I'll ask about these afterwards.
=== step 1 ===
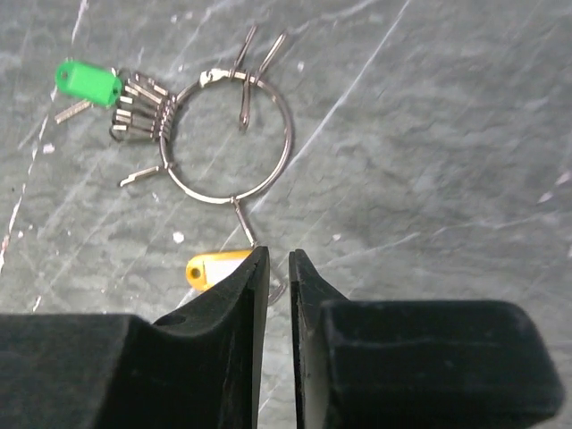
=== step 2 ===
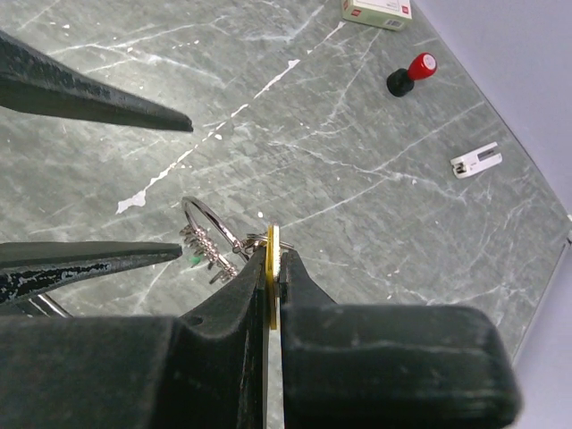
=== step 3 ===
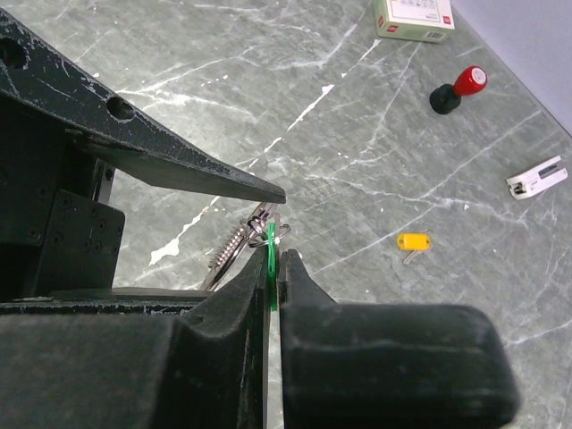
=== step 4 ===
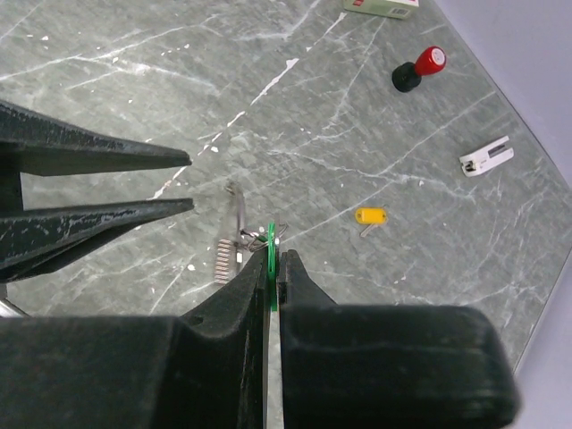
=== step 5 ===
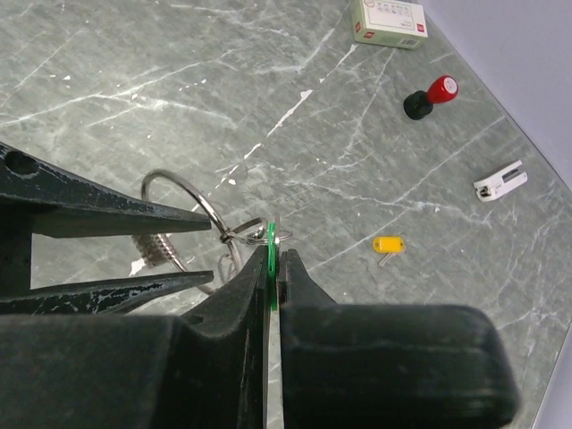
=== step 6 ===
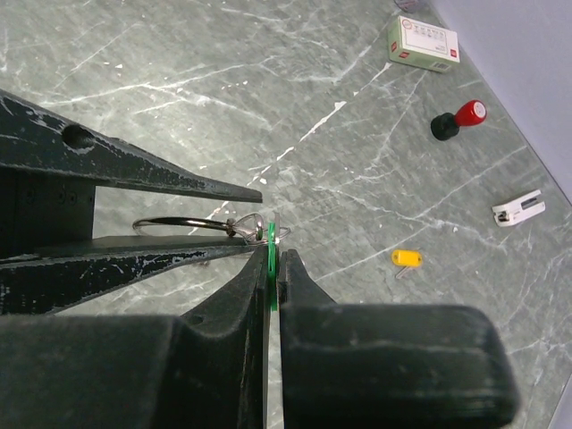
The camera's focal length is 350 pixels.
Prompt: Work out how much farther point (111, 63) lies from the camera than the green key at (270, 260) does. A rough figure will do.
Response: Depth difference is 255 millimeters.

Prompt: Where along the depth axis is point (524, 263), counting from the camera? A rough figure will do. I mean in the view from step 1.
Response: Depth: 193 millimeters.

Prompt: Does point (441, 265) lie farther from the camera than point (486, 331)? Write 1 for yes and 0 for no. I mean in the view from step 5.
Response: 1

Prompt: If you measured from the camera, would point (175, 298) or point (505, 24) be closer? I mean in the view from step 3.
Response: Point (175, 298) is the nearer one.

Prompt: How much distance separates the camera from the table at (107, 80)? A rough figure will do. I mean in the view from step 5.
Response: Looks like 386 millimeters.

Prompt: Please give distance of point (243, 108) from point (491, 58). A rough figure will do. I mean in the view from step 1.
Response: I get 150 millimeters.

